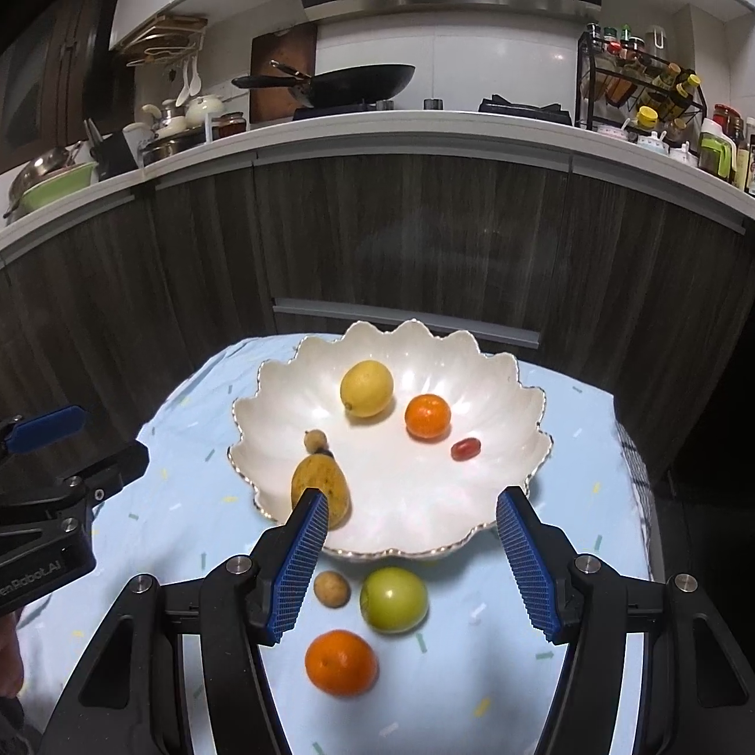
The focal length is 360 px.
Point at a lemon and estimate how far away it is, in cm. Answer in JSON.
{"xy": [366, 388], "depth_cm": 34.9}
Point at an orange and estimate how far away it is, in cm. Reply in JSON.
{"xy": [340, 662], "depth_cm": 17.1}
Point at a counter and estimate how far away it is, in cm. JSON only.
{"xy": [186, 500], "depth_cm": 29.0}
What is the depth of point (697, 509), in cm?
53.8
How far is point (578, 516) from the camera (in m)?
0.287
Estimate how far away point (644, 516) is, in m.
0.281
